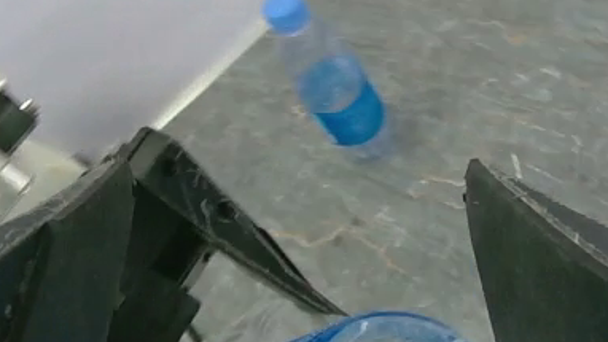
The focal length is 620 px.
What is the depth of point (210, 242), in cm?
27.3
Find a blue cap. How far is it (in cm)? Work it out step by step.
Pixel: (284, 8)
Edge pixels: (267, 20), (304, 1)
Size in the image = √((304 - 267)² + (20 - 1)²) = 42 px
Actual size ≈ 3.2 cm
Depth = focal length × actual size / size in the image = 620 × 3.2 / 42 = 47.2 cm
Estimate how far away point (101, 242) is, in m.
0.125
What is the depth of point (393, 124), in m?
0.647
